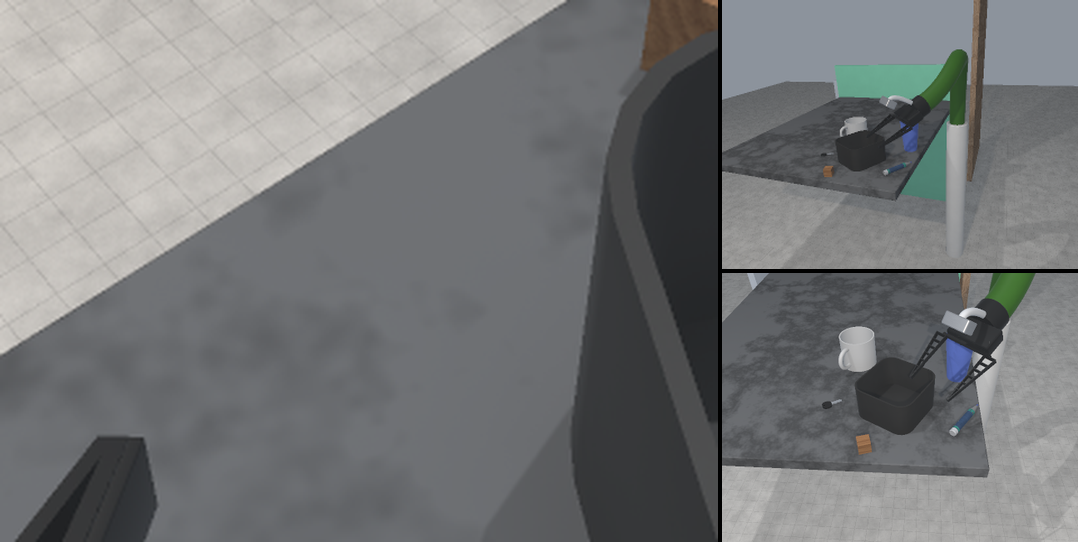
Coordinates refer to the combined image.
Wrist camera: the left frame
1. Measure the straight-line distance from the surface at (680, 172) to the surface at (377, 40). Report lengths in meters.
Roughly 1.084 meters in a straight line.
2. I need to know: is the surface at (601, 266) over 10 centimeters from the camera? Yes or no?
Yes.
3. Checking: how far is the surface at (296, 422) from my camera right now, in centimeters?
About 22.1 centimeters from the camera.
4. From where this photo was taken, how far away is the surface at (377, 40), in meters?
About 1.243 meters.
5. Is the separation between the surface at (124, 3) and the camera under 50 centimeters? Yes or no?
No.
